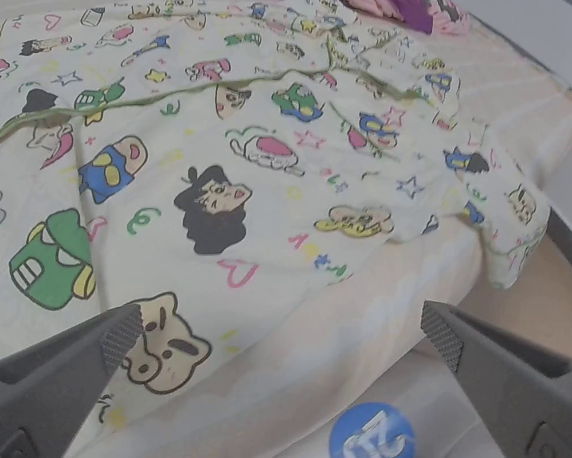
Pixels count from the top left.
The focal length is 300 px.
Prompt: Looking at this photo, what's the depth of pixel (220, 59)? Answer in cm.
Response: 26.3

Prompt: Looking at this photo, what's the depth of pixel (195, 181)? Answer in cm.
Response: 18.7

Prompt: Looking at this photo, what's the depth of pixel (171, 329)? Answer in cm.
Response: 13.9

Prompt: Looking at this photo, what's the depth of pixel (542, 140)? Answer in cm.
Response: 39.6

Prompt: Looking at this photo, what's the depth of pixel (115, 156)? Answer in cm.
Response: 17.8

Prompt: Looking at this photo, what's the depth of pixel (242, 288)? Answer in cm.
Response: 15.8

